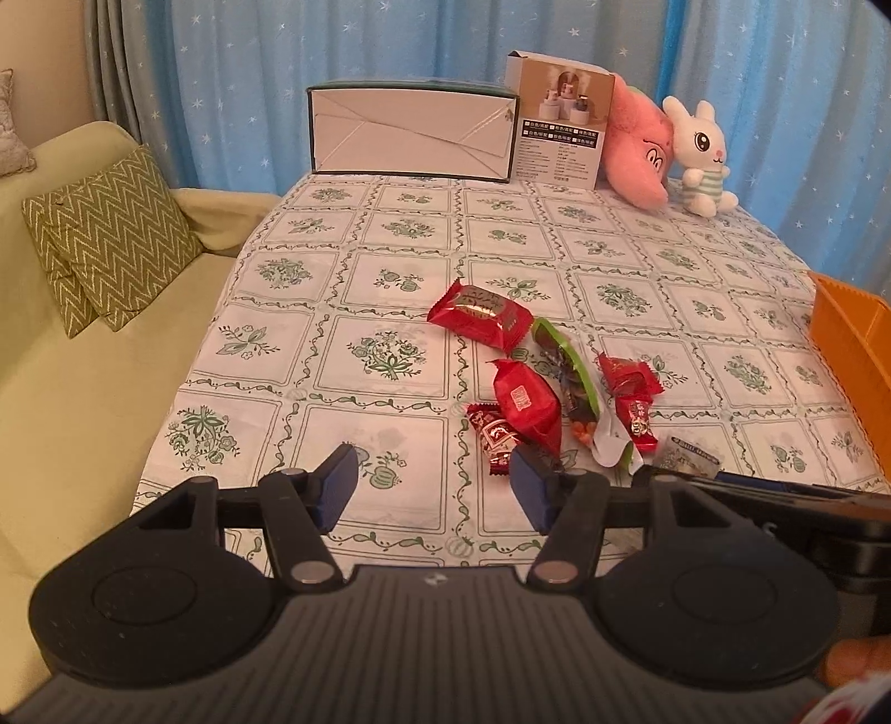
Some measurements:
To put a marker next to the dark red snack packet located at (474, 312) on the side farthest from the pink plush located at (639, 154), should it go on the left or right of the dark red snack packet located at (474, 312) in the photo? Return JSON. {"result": "left"}
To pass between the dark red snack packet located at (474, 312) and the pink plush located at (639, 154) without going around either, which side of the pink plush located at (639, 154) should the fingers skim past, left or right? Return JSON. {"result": "left"}
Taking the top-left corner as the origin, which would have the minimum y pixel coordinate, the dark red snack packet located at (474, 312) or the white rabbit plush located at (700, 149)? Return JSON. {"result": "the white rabbit plush"}
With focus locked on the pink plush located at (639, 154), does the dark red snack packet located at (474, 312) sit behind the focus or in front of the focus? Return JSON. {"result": "in front of the focus"}
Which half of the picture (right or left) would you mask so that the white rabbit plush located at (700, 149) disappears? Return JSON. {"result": "right"}
